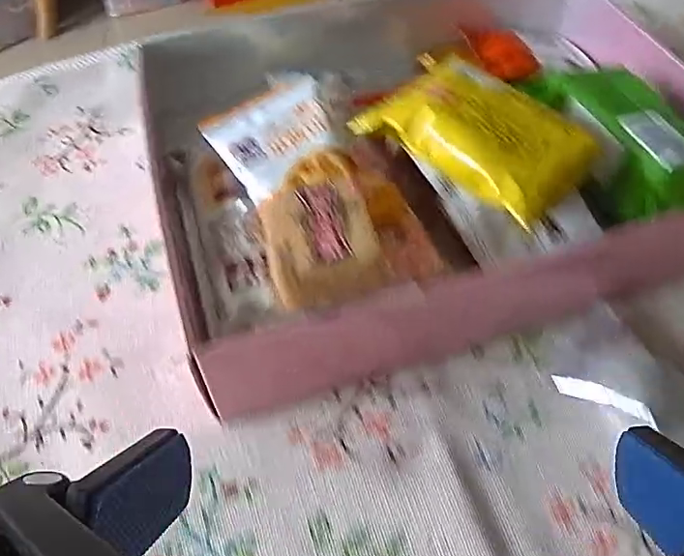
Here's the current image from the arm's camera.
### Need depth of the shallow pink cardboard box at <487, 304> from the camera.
23.9 cm.

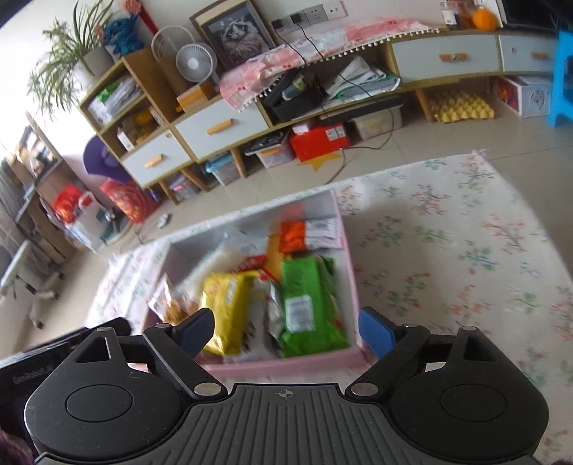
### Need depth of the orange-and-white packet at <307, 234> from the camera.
31.0 cm.

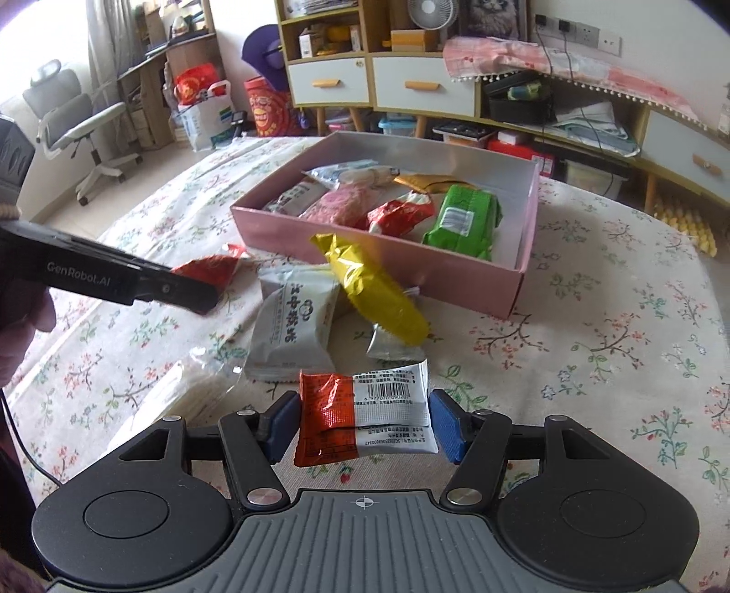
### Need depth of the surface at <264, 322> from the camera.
21.6 cm.

